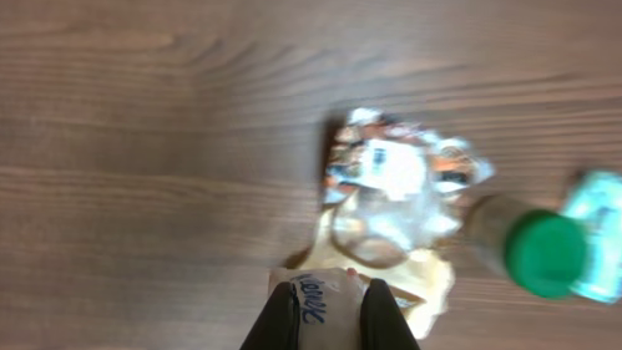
How far from the camera would you say the surface at (364, 249) is? -> 14.3 inches
If I'm looking through this camera, how far away is the surface at (67, 260)? -> 14.1 inches
distance from camera to the surface at (206, 151)? -> 14.1 inches
how far away is the surface at (368, 260) from the camera in this shot -> 14.0 inches
How much is the distance from the surface at (547, 275) to the surface at (364, 249)? -> 5.7 inches
what's the real distance the surface at (384, 187) to the surface at (206, 151) -> 6.2 inches
Can you measure the surface at (74, 216) to the surface at (67, 260)? -> 1.6 inches
